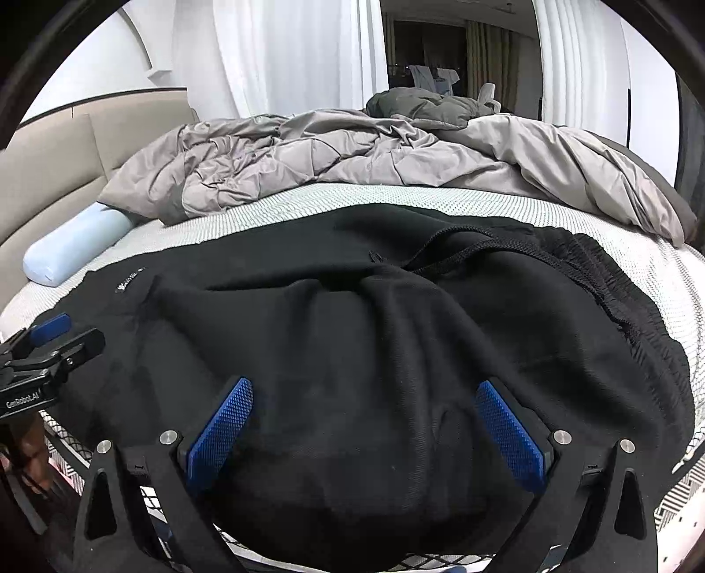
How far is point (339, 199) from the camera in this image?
0.546 m

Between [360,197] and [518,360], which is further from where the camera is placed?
[360,197]

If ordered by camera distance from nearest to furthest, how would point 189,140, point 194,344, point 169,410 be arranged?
point 169,410
point 194,344
point 189,140

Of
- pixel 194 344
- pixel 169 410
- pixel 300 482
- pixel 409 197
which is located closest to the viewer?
pixel 300 482

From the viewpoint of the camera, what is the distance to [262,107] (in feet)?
4.540

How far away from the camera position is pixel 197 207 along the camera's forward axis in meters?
0.608

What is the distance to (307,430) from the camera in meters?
0.118

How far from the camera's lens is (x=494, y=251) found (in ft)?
0.563

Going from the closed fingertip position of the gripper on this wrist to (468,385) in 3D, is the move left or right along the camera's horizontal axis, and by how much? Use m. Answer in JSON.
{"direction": "right", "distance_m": 0.054}

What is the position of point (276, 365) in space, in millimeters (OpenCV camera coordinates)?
(-50, 38, 147)

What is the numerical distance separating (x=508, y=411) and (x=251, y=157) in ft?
2.960

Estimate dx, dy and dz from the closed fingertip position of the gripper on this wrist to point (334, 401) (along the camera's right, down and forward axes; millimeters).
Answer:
(-16, 15, 2)

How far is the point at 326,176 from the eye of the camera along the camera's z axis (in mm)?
694

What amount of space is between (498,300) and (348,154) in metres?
0.676

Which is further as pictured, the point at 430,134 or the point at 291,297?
the point at 430,134

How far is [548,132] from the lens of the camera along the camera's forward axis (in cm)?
43.7

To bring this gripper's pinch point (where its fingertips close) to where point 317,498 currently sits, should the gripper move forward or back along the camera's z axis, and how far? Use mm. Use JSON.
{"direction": "back", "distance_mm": 39}

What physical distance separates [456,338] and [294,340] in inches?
3.73

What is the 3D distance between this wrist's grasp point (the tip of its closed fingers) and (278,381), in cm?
5.0

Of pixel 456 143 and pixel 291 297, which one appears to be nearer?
pixel 291 297

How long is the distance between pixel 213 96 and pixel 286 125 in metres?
1.280

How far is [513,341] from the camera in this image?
0.142 metres

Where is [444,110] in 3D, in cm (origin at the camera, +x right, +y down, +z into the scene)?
(23.2, -54.0, 61.2)

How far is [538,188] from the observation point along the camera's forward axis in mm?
513

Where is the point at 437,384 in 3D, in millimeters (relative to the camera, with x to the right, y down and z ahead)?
(38, 44, 131)

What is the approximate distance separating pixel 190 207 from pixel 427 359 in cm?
74.4

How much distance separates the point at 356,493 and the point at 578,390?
0.122 m
